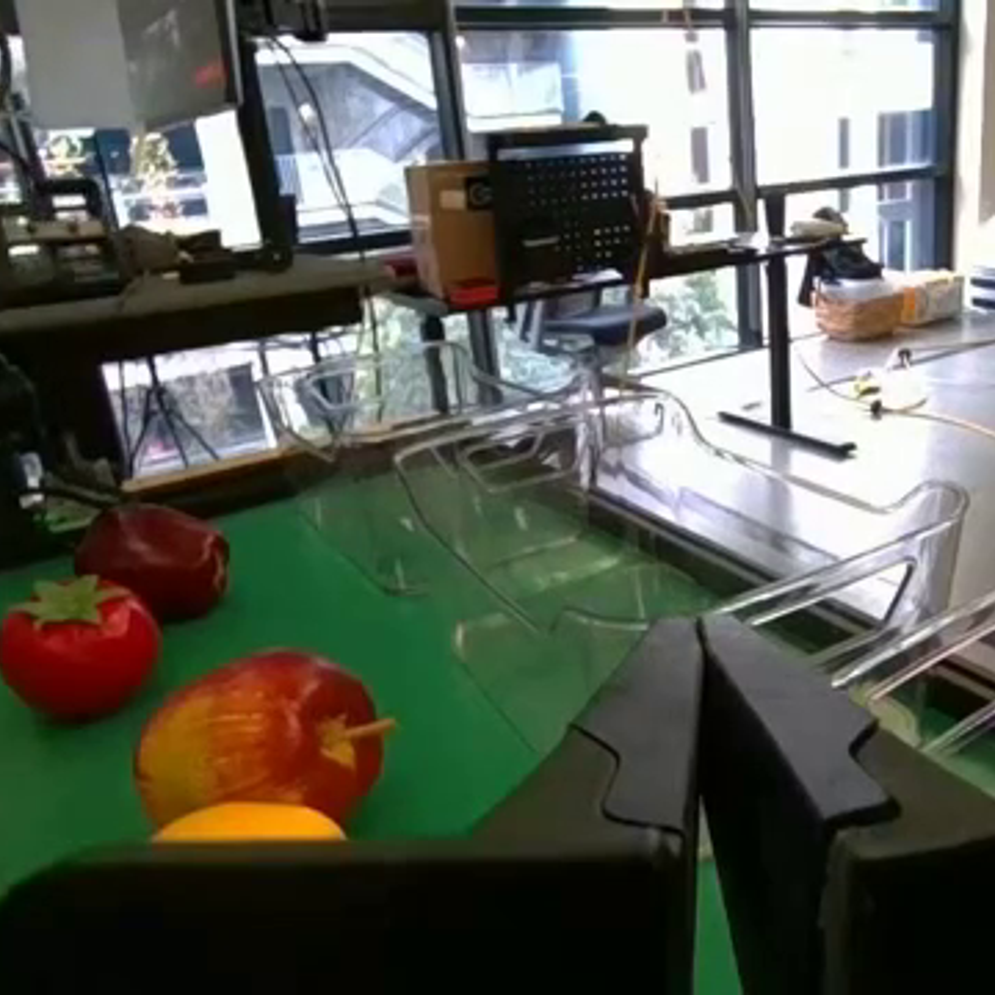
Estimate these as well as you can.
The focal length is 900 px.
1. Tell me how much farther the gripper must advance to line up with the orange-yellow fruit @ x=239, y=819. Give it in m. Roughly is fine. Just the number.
0.13
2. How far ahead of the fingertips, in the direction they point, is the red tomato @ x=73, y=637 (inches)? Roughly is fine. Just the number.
11
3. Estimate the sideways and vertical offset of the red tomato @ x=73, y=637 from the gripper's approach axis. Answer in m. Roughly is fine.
left by 0.27 and down by 0.15
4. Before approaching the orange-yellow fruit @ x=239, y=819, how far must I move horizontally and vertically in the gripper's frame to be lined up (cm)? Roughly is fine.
left by 13 and down by 13
